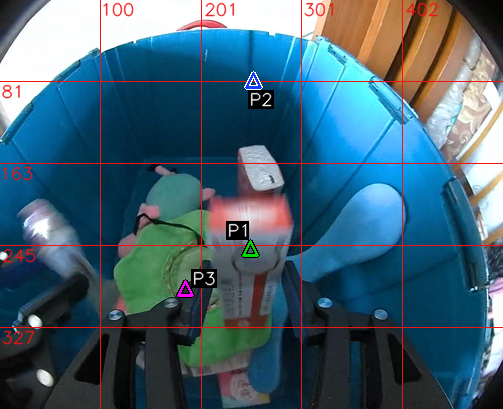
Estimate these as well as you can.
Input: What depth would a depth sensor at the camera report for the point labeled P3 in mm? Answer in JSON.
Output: {"estimate_mm": 91}
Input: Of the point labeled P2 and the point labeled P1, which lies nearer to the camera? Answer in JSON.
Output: {"estimate": "point labeled P1"}
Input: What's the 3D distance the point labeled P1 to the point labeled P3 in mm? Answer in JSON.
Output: {"estimate_mm": 40}
